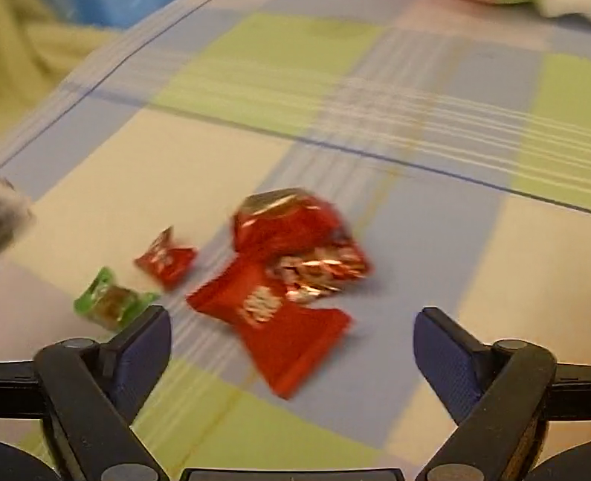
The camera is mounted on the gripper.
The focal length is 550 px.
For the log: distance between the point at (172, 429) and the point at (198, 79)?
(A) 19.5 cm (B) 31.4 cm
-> B
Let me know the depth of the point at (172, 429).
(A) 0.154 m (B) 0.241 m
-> B
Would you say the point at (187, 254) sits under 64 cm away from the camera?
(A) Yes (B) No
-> A
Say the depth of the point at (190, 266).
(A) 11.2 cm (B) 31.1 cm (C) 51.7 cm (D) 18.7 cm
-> B
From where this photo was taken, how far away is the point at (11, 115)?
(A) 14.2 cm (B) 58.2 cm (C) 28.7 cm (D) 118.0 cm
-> D
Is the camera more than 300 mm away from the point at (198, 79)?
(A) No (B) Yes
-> B
